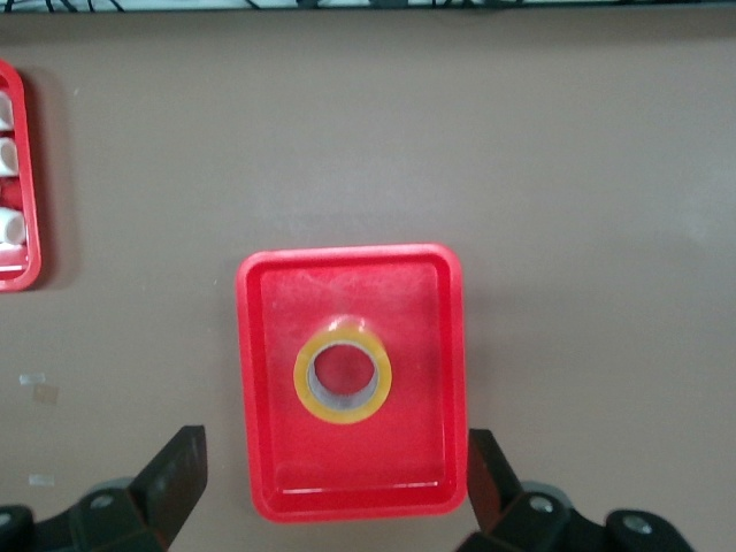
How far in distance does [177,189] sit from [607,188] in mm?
527

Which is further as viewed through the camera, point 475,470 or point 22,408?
point 22,408

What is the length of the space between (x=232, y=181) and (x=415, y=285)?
0.257 metres

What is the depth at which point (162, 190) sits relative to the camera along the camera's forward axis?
53.9 cm

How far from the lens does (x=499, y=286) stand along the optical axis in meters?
0.552

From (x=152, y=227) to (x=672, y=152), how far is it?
0.645m

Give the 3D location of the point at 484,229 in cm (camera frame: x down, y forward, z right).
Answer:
(-6.0, 54.7, 14.0)

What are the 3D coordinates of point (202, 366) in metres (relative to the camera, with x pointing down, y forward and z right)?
(0.111, 0.555, -0.210)

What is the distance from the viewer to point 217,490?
1.856ft

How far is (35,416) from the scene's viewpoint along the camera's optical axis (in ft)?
1.825

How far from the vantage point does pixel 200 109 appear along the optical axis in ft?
1.750

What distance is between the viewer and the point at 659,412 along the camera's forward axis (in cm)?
56.5

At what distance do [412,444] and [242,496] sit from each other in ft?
0.749

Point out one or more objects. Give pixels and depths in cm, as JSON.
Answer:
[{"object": "tape", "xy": [343, 373], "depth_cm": 55.6}]

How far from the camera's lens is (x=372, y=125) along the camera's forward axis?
537mm

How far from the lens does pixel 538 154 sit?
54.1 centimetres

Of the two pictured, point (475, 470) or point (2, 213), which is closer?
point (475, 470)

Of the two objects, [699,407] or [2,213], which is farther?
[699,407]
